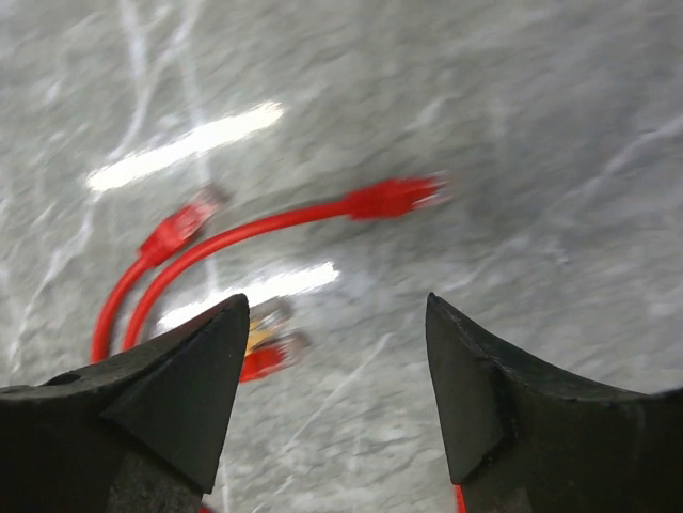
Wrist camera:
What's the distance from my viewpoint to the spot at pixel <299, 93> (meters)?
0.166 m.
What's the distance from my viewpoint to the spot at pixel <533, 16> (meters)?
0.152 m.
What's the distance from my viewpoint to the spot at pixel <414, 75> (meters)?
0.161 m.
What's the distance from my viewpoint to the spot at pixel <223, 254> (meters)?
0.191 m.
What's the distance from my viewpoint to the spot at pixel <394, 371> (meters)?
0.206 m.
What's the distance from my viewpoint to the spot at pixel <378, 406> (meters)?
0.213 m.
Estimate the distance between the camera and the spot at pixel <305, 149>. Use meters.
0.173 m.
